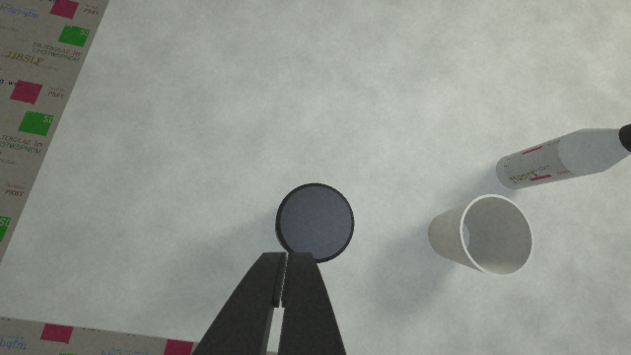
the cup @ (484, 236) range from camera = 368 millimetres
the can @ (315, 222) range from camera = 257 millimetres
the bottle @ (565, 157) range from camera = 323 millimetres
